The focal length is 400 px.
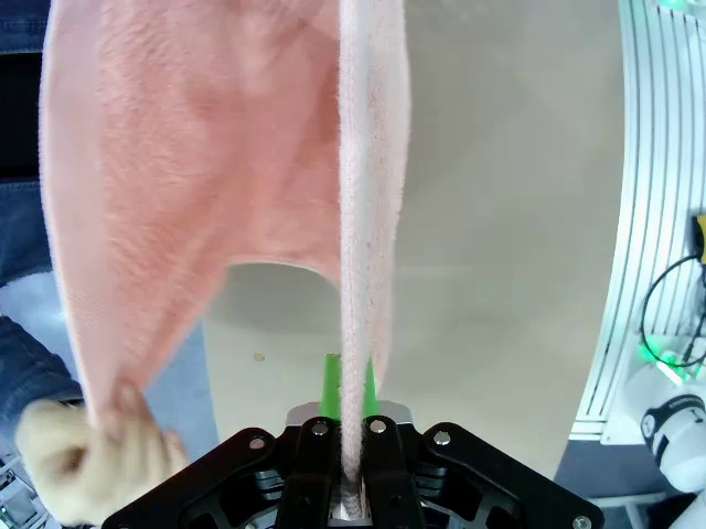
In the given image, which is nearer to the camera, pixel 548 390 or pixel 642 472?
pixel 548 390

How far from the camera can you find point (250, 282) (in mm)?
580

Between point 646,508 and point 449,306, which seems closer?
point 449,306

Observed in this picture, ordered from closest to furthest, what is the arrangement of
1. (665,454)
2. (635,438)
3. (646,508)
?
(665,454)
(635,438)
(646,508)

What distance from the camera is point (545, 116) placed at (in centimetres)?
42.7

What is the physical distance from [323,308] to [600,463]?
1.73 m

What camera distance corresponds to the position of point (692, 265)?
52.8 cm

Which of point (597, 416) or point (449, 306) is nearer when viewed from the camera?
point (449, 306)

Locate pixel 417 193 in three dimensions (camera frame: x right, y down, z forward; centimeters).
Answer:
(8.2, -9.7, 49.1)

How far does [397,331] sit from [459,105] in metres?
0.31

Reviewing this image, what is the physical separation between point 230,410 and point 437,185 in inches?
19.94

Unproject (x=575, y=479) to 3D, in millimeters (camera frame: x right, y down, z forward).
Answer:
(1062, 994, 1514)

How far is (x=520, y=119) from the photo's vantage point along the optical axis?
436 mm

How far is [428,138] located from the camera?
0.47 metres

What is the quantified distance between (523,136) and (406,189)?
0.16 meters

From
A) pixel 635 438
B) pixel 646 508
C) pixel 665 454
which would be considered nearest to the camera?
pixel 665 454

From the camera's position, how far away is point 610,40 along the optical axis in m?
0.37

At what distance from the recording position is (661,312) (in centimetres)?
56.2

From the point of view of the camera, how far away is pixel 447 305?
1.696 ft

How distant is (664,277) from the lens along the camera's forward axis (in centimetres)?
54.9

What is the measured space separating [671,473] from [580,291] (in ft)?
1.12

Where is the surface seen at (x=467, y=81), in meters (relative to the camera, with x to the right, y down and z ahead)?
(0.141, -0.233, 0.440)

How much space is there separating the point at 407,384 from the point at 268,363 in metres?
0.22
